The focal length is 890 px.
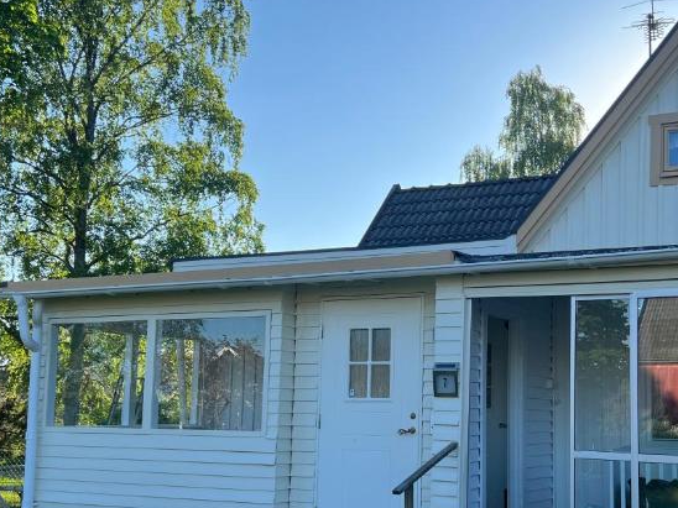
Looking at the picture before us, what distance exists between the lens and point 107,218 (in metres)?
19.9

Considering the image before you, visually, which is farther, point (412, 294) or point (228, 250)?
point (228, 250)

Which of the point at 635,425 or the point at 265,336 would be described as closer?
the point at 635,425

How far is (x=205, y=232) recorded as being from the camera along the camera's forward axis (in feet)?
67.1

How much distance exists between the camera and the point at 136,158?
20173mm

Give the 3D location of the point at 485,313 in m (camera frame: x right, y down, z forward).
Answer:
(1.18, 0.48, 7.03)

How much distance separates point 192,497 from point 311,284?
2.19m

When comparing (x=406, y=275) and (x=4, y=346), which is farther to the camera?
(x=4, y=346)

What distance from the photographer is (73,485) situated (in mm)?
8652

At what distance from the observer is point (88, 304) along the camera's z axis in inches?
351

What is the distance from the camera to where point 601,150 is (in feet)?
27.9

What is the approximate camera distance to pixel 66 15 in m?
19.9

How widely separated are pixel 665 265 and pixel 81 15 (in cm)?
1677

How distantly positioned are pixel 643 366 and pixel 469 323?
1.43 meters

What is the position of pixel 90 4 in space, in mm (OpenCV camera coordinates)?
(-5229, -5277, 19912)

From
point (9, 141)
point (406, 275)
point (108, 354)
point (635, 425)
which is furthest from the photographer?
point (9, 141)

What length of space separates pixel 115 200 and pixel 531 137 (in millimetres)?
12621

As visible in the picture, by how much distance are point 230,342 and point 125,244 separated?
12086 mm

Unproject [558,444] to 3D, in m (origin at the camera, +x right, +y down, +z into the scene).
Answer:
(2.11, 1.83, 8.26)

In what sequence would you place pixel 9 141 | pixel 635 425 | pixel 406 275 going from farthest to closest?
pixel 9 141 → pixel 406 275 → pixel 635 425

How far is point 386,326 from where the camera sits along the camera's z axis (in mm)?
7473

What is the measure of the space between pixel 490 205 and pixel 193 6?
1289cm

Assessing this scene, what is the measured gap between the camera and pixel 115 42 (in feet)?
66.8
